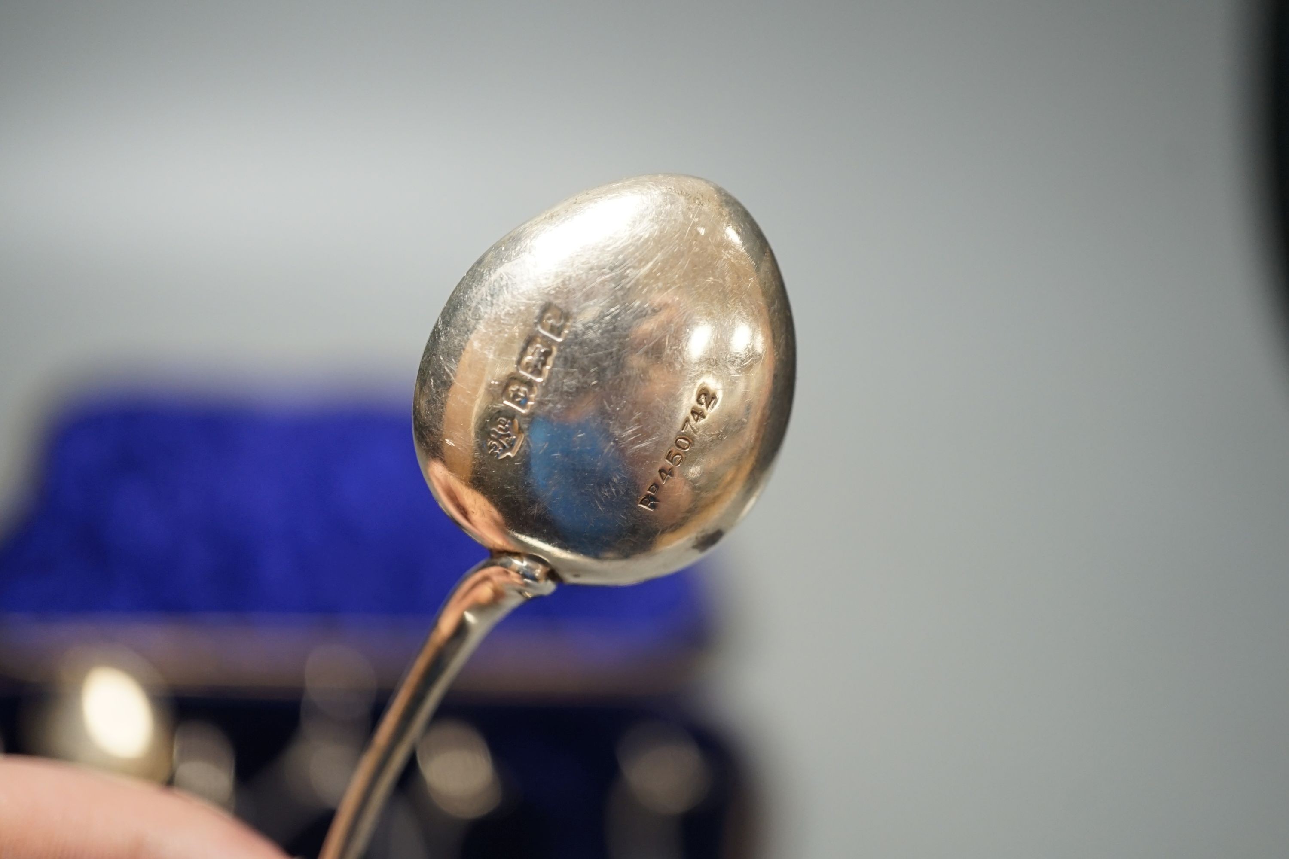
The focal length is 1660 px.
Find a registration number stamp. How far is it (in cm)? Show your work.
Location: (681, 444)
Edges: (645, 509), (712, 391)
Size in the image = √((712 - 645)² + (509 - 391)²) = 136 px
True size ≈ 1.0 cm
Depth = focal length × true size / size in the image = 1660 × 1.0 / 136 = 12.2 cm
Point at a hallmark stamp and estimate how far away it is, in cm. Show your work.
Location: (526, 382)
Edges: (494, 457), (557, 306)
Size in the image = √((557 - 494)² + (457 - 306)²) = 164 px
True size ≈ 1.2 cm
Depth = focal length × true size / size in the image = 1660 × 1.2 / 164 = 12.1 cm
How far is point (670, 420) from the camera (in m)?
0.12
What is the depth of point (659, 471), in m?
0.12
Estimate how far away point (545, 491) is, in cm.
12.5
